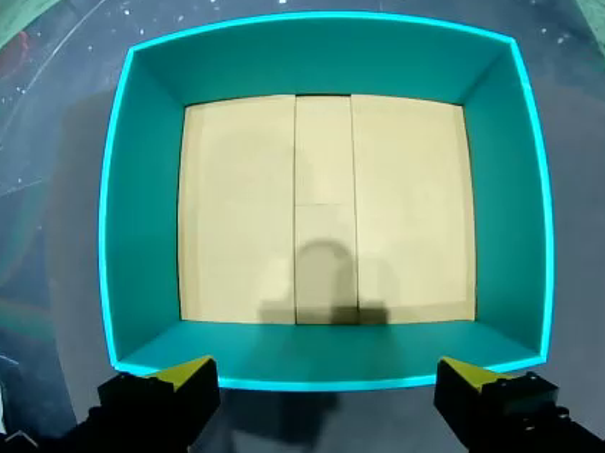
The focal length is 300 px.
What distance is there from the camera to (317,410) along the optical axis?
32.2cm

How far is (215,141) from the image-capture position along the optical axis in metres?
0.351

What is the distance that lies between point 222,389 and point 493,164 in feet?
1.349

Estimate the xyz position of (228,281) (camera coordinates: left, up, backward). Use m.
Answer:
(0.085, -0.061, -0.337)

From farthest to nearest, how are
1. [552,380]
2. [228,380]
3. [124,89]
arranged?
1. [552,380]
2. [124,89]
3. [228,380]

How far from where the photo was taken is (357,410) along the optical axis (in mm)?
317

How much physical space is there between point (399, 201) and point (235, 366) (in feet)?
0.784

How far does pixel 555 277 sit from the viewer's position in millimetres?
304

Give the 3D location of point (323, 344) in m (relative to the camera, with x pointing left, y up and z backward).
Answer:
(-0.017, -0.107, -0.261)

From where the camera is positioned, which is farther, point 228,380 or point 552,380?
point 552,380

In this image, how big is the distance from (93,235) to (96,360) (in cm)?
18.8

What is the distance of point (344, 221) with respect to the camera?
330 millimetres

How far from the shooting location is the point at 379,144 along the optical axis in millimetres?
333

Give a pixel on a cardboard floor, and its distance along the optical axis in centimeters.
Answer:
(323,205), 33.4 centimeters

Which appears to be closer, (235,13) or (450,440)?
(450,440)

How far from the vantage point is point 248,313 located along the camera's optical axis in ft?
1.087

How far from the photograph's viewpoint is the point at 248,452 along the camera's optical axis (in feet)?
1.066

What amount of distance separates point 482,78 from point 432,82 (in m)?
0.059
